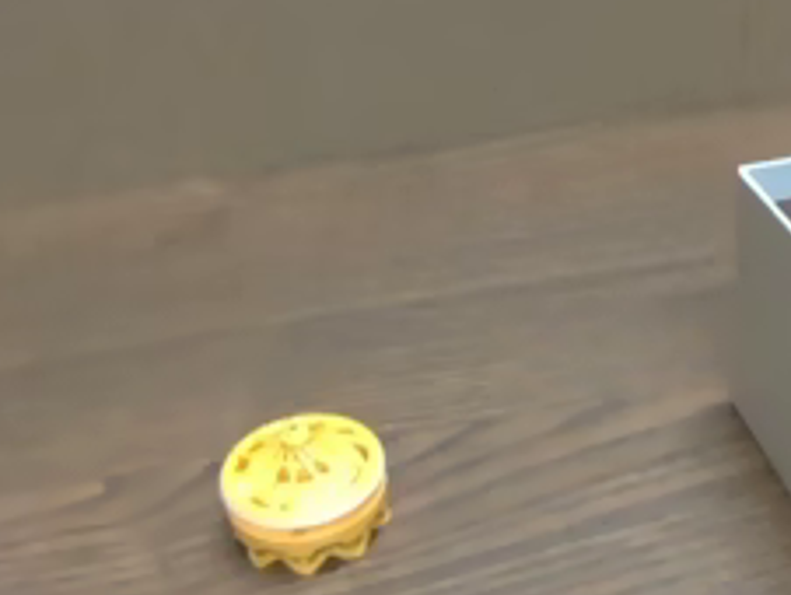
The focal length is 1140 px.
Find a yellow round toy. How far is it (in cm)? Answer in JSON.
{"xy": [306, 470], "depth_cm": 34.9}
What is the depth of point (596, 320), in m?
0.45
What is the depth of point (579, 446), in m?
0.39
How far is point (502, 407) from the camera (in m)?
0.41
